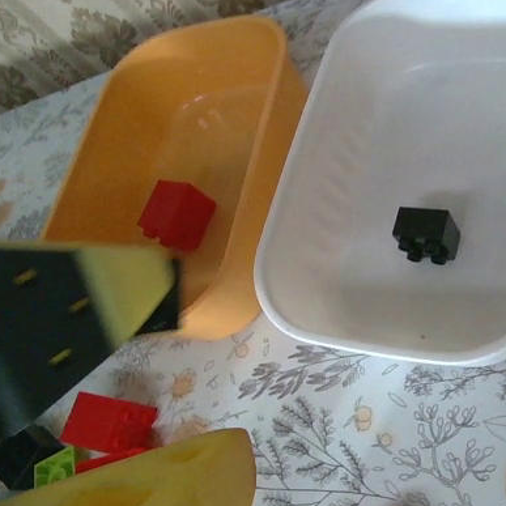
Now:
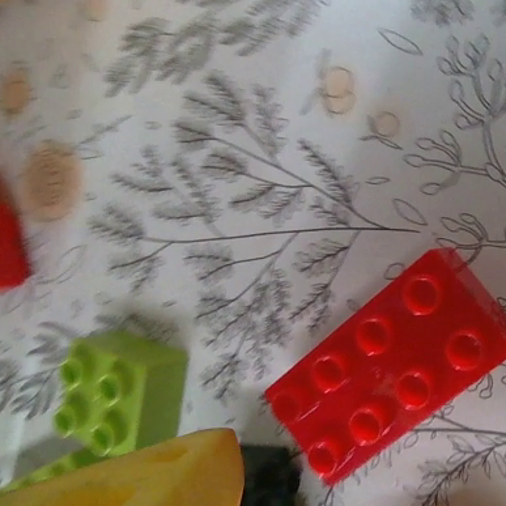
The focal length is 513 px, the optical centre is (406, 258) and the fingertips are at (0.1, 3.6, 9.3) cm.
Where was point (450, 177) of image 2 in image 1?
[414, 472]
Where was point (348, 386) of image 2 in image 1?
out of view
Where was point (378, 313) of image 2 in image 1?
out of view
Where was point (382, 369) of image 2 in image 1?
out of view
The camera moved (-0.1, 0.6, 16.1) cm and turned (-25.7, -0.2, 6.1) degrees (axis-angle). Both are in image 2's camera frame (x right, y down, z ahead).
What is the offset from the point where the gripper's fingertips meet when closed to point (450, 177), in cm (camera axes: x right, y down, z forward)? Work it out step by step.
In image 1: (414, 472)
Lens distortion: small
Corrected for the turn = (414, 472) rotated by (25.7, 0.2, -6.1) degrees = (424, 229)
Shift in y = 229 - 177 = 52 px
Pixels from centre = 229 - 258 = -29 px
Depth = (focal length * move down - pixels from centre * move ahead) / shift = (513 * 0.6 - (-29) * 16.1) / 52 = (307.8 - (-466.9)) / 52 = 774.7 / 52 = 14.9 cm
Right of the camera = (x - centre x) * depth / focal length = (450 - 406) * 14.9 / 513 = 1.3 cm
Down from the camera = (y - centre y) * depth / focal length = (177 - 258) * 14.9 / 513 = -2.4 cm
From the fingertips = (right, down, depth) - fingertips = (1.3, -2.4, 14.9) - (0.1, 3.6, 9.3) = (1.2, -6.0, 5.6) cm
Is that point where the fingertips would close? no
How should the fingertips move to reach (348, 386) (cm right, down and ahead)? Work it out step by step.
In image 1: out of view, so can't triangulate
Estimated depth ~ 12.8 cm
Right of the camera = (x - centre x) * depth / focal length = (348 - 406) * 12.8 / 513 = -1.4 cm
Down from the camera = (y - centre y) * depth / focal length = (386 - 258) * 12.8 / 513 = 3.2 cm
From the fingertips = (right, down, depth) - fingertips = (-1.4, 3.2, 12.8) - (0.1, 3.6, 9.3) = (-1.5, -0.4, 3.5) cm
Is that point where the fingertips would close? no
